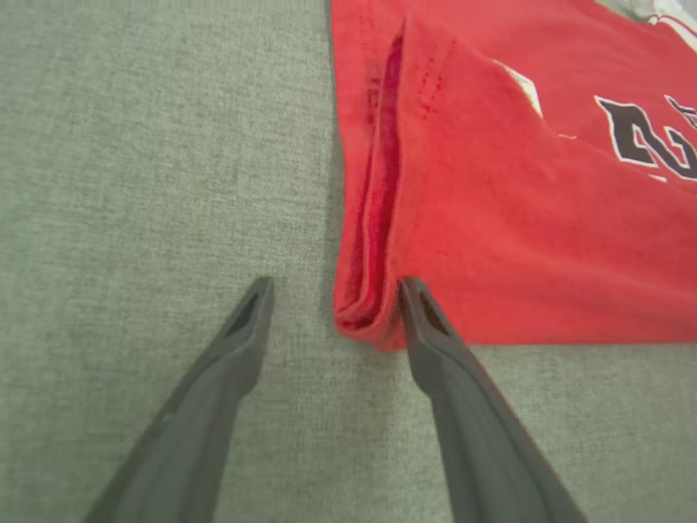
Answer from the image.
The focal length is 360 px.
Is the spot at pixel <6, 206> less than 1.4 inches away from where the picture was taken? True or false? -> False
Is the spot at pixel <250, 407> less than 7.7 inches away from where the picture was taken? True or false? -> True
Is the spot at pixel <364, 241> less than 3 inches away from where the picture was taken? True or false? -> False
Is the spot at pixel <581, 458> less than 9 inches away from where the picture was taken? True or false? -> True
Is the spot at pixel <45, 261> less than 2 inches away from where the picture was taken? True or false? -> False
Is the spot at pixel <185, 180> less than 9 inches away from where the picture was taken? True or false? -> True
